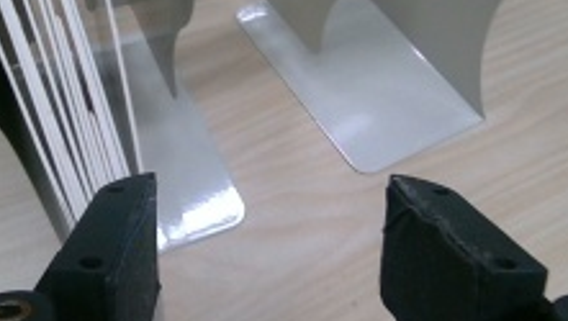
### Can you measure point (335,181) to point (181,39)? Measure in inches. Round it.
Approx. 5 inches.

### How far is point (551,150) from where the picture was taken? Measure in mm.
Approx. 319 millimetres.

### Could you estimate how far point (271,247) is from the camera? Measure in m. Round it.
Approx. 0.26 metres.

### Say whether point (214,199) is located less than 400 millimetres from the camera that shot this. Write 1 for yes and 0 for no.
1

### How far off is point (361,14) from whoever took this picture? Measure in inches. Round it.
Approx. 14 inches.

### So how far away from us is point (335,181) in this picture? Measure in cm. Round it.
Approx. 29 centimetres.

